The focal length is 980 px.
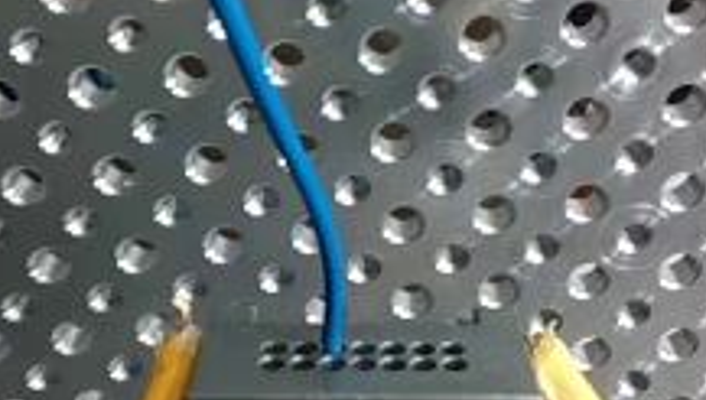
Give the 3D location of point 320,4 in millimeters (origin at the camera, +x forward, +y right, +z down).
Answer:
(197, -6, -39)

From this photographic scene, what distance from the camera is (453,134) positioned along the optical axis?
207 mm

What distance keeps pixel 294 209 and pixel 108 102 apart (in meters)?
0.045

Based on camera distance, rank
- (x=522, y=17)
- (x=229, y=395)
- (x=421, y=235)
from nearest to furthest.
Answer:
1. (x=229, y=395)
2. (x=522, y=17)
3. (x=421, y=235)

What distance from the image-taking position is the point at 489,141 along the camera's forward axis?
0.689 ft

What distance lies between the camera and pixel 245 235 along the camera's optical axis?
217mm

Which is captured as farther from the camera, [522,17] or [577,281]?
[577,281]

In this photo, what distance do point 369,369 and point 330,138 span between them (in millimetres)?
96

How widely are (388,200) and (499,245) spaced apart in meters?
0.027

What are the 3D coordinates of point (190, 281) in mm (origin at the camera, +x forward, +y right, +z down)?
(226, -38, 19)

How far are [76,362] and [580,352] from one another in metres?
0.121

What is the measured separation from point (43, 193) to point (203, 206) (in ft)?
0.114

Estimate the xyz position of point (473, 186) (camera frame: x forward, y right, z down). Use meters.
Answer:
(0.212, 0.026, -0.003)

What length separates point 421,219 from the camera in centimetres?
21.7

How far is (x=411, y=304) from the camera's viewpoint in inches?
9.01

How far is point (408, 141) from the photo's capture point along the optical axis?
210 millimetres

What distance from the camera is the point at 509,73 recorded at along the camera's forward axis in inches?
7.90

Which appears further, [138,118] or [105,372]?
[105,372]

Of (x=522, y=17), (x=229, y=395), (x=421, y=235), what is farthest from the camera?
(x=421, y=235)

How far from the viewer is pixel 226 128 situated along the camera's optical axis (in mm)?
206

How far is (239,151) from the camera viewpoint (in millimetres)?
208

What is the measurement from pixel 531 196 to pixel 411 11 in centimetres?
4.9

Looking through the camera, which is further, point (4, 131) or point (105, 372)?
point (105, 372)
